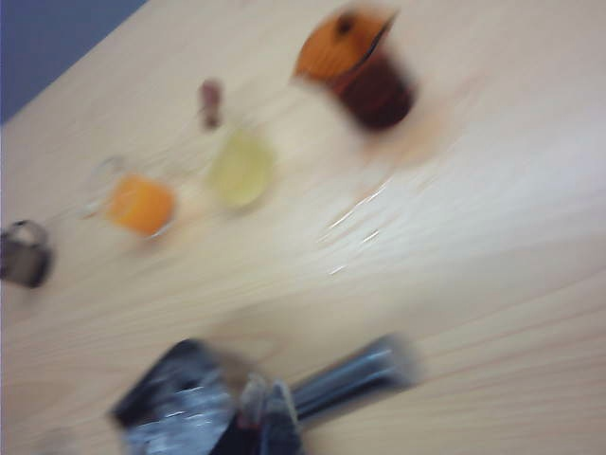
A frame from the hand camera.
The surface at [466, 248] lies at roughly 22.7 centimetres from the camera.
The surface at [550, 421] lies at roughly 17.7 centimetres from the camera.
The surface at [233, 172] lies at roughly 33.2 centimetres from the camera.
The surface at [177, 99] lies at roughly 48.6 centimetres from the camera.
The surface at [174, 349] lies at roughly 26.3 centimetres from the camera.
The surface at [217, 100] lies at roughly 35.9 centimetres from the camera.
